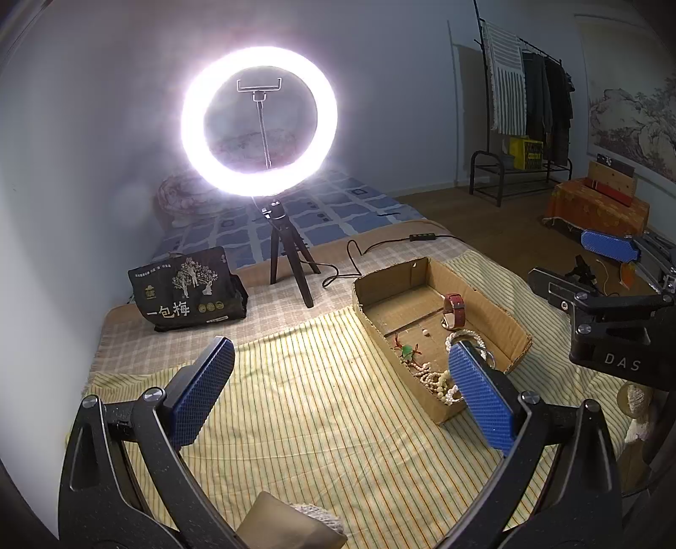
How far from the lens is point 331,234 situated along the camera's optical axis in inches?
30.66

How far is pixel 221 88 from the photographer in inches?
11.83

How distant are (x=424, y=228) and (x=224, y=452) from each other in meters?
0.708

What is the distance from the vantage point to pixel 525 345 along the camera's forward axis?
28.0 centimetres

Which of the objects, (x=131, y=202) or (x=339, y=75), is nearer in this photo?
(x=131, y=202)

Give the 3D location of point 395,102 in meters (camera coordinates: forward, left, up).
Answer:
(1.593, -0.413, 1.196)

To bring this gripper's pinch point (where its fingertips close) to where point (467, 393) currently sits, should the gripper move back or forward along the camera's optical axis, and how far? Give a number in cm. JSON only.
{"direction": "back", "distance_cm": 4.7}

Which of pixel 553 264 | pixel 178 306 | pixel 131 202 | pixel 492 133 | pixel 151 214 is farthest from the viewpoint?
pixel 492 133

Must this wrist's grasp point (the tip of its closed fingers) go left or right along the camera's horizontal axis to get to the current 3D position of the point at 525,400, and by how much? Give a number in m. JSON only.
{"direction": "right", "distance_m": 0.058}

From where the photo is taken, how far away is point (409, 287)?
0.482m

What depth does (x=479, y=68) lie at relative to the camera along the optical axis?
155.5cm

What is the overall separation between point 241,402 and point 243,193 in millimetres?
330

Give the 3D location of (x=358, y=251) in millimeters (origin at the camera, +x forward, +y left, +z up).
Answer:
(641, -48, 37)

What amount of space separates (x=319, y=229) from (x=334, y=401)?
589 mm

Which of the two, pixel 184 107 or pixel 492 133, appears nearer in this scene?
pixel 184 107

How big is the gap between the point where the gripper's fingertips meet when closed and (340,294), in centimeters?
38.3

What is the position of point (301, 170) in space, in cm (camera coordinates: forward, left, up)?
(42.8, 6.6, 16.7)

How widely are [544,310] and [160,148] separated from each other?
5.550 feet

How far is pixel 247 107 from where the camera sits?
1.131ft

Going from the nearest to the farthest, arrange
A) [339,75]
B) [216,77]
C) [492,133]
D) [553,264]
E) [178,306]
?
[216,77], [178,306], [553,264], [339,75], [492,133]

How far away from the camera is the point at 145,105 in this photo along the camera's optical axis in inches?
33.70

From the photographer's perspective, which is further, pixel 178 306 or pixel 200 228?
pixel 200 228

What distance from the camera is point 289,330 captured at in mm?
427

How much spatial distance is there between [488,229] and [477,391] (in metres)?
1.584

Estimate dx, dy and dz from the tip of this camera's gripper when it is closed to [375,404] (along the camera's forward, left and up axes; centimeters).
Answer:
(17.2, -4.8, -14.4)

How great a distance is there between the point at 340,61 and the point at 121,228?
160.7 centimetres

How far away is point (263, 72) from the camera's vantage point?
31.3cm
